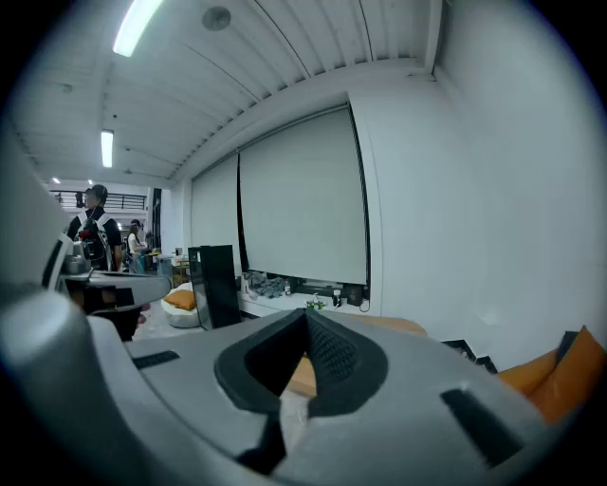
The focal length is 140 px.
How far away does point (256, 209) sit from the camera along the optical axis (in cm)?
187.8

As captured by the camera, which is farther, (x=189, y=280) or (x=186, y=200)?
(x=186, y=200)

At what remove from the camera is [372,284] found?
108.0 cm

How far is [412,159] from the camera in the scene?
888 mm

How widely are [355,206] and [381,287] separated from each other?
0.753 m

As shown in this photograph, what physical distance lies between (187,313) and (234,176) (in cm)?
211.8

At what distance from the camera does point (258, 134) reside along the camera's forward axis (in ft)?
5.771

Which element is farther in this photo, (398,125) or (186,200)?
(186,200)

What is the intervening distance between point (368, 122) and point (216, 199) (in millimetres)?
2543

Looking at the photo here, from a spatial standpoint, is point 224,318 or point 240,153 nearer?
point 224,318

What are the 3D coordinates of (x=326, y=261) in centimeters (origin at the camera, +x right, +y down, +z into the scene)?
(22.8, 22.5, 143.6)

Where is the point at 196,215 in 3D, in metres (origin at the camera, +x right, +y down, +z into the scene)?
(-2.362, -0.517, 2.681)

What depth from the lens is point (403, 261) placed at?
37.99 inches

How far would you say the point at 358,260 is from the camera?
1.287 meters

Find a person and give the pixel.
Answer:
[96, 237]

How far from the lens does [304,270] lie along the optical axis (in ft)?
5.146

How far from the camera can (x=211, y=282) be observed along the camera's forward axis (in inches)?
52.73

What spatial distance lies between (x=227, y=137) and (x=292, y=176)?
4.506 ft
